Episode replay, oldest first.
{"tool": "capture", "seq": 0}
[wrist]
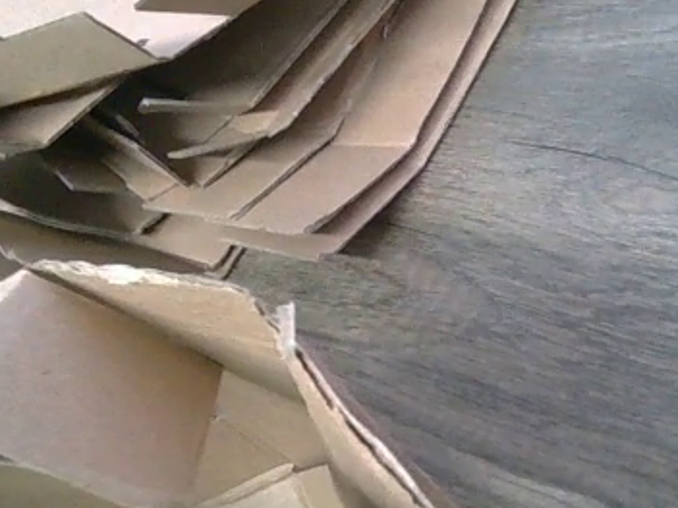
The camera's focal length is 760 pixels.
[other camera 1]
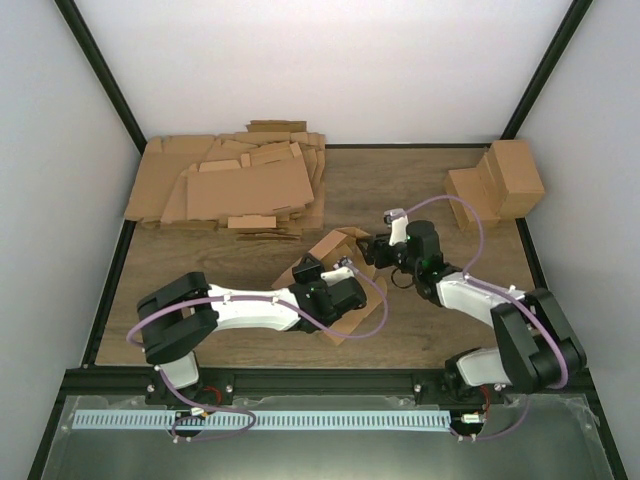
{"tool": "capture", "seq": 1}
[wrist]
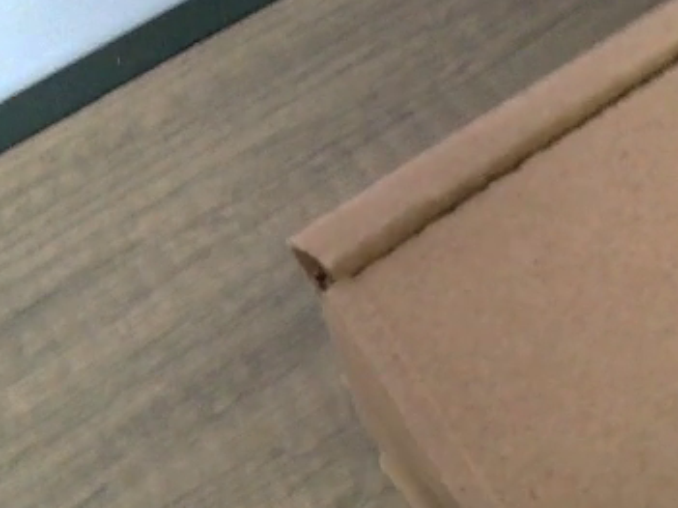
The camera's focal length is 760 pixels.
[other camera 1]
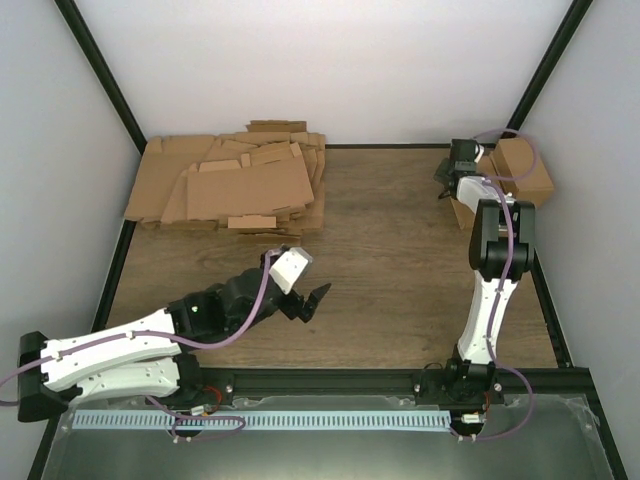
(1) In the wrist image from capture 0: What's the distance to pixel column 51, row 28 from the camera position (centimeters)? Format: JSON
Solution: {"result_cm": 22.9}
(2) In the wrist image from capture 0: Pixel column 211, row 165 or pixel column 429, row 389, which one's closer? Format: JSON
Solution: {"result": "pixel column 429, row 389"}
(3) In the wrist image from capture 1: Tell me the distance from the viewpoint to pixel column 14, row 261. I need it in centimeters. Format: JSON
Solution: {"result_cm": 21.3}
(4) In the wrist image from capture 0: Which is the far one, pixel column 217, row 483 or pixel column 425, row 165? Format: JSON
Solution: {"result": "pixel column 425, row 165"}
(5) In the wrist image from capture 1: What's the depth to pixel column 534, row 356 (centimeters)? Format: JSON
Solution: {"result_cm": 8.2}
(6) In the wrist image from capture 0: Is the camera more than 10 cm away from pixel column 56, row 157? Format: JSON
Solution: {"result": true}
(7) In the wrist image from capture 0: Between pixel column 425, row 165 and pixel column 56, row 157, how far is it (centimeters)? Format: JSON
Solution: {"result_cm": 16.1}
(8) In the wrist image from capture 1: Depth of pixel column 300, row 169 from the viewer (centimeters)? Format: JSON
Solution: {"result_cm": 20.3}
